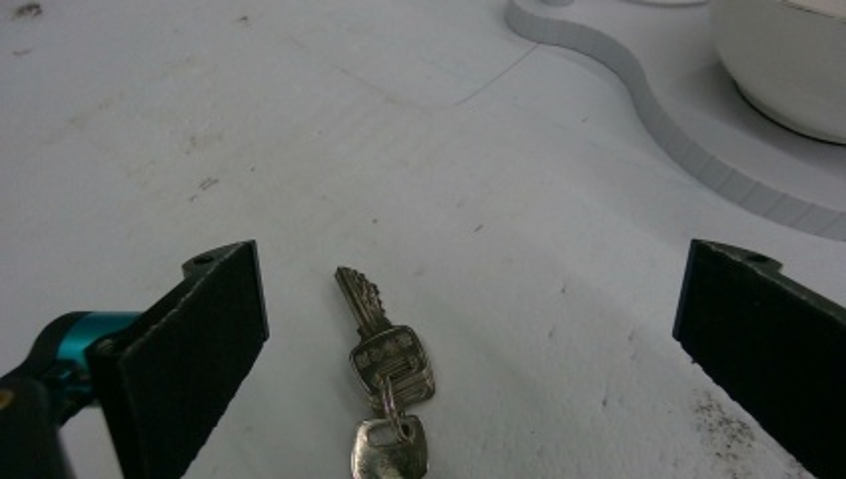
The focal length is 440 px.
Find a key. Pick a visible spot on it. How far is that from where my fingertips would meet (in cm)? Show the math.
Where the fingertips would meet: pixel (456, 264), depth ≈ 11.2 cm
Key: pixel (390, 354), depth ≈ 14.5 cm
Ahead = object depth - fingertip depth = 14.5 - 11.2 = 3.3 cm
Right of the fingertips ≈ -2.0 cm
Down from the fingertips ≈ 3.2 cm
Distance = √(ahead² + right² + down²) = √(3.3² + (-2.0)² + 3.2²) = 5.0 cm
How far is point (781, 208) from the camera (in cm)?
17.9
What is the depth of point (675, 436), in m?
0.137
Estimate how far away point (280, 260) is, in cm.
17.9
